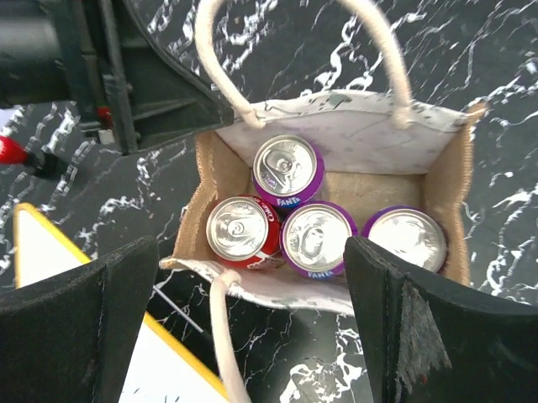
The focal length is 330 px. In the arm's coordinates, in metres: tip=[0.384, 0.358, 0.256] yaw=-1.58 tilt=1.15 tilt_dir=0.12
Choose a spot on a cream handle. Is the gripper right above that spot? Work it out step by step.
Cream handle: pixel (376, 23)
Where the gripper would land: (295, 262)
Gap right in the picture ≈ 0.065 m
Gap up in the picture ≈ 0.119 m
Picture right, in the arm's axes = (cos(yaw), sin(yaw)) = (cos(-1.58), sin(-1.58)) = (-0.009, -1.000)
Picture up, in the arm's axes = (-sin(yaw), cos(yaw)) = (1.000, -0.009)
Move = gap right × picture right + gap up × picture up = 0.065 × (-0.009, -1.000) + 0.119 × (1.000, -0.009) = (0.118, -0.066) m
Goal = tip + move = (0.384, 0.358) + (0.118, -0.066) = (0.502, 0.292) m
Length of the move = √(0.118² + (-0.066)²) = 0.135 m
Lined up (within 0.02 m)? 0.135 ≥ 0.02, so no
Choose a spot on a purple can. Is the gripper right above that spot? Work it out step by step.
Purple can: pixel (316, 231)
Where the gripper would land: (295, 262)
Gap right in the picture ≈ 0.018 m
Gap up in the picture ≈ 0.023 m
Picture right, in the arm's axes = (cos(yaw), sin(yaw)) = (cos(-1.58), sin(-1.58)) = (-0.009, -1.000)
Picture up, in the arm's axes = (-sin(yaw), cos(yaw)) = (1.000, -0.009)
Move = gap right × picture right + gap up × picture up = 0.018 × (-0.009, -1.000) + 0.023 × (1.000, -0.009) = (0.023, -0.018) m
Goal = tip + move = (0.384, 0.358) + (0.023, -0.018) = (0.407, 0.340) m
Length of the move = √(0.023² + (-0.018)²) = 0.029 m
Lined up (within 0.02 m)? 0.029 ≥ 0.02, so no
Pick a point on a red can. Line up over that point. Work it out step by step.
Red can: pixel (244, 222)
Where the gripper would land: (295, 262)
Gap right in the picture ≈ -0.041 m
Gap up in the picture ≈ 0.033 m
Picture right, in the arm's axes = (cos(yaw), sin(yaw)) = (cos(-1.58), sin(-1.58)) = (-0.009, -1.000)
Picture up, in the arm's axes = (-sin(yaw), cos(yaw)) = (1.000, -0.009)
Move = gap right × picture right + gap up × picture up = -0.041 × (-0.009, -1.000) + 0.033 × (1.000, -0.009) = (0.033, 0.041) m
Goal = tip + move = (0.384, 0.358) + (0.033, 0.041) = (0.417, 0.399) m
Length of the move = √(0.033² + 0.041²) = 0.053 m
Lined up before moving (within 0.02 m)? 0.053 ≥ 0.02, so no
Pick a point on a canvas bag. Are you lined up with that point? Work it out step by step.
Canvas bag: pixel (392, 149)
Where the gripper would land: (295, 262)
Gap right in the picture ≈ 0.085 m
Gap up in the picture ≈ 0.100 m
Picture right, in the arm's axes = (cos(yaw), sin(yaw)) = (cos(-1.58), sin(-1.58)) = (-0.009, -1.000)
Picture up, in the arm's axes = (-sin(yaw), cos(yaw)) = (1.000, -0.009)
Move = gap right × picture right + gap up × picture up = 0.085 × (-0.009, -1.000) + 0.100 × (1.000, -0.009) = (0.099, -0.086) m
Goal = tip + move = (0.384, 0.358) + (0.099, -0.086) = (0.483, 0.272) m
Length of the move = √(0.099² + (-0.086)²) = 0.131 m
Lined up (within 0.02 m)? 0.131 ≥ 0.02, so no
